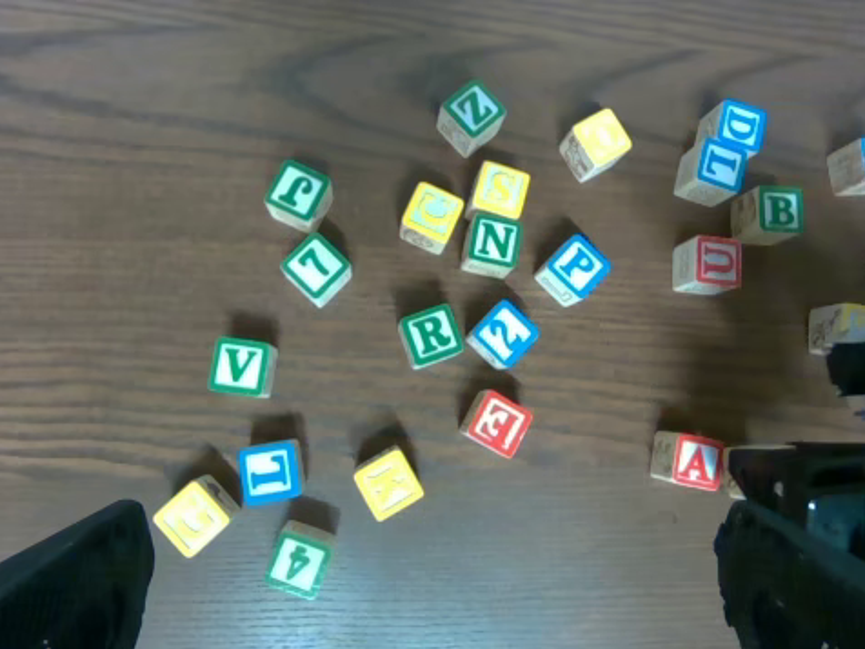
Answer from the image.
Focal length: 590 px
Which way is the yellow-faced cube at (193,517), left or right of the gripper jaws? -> left
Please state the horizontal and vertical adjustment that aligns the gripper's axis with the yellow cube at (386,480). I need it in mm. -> 24 millimetres left and 150 millimetres down
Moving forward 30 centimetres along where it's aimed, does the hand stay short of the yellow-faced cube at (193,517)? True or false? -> false
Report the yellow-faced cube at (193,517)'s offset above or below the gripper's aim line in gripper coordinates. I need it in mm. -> 159 millimetres down
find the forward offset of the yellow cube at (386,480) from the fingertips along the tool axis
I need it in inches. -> 7.4 inches
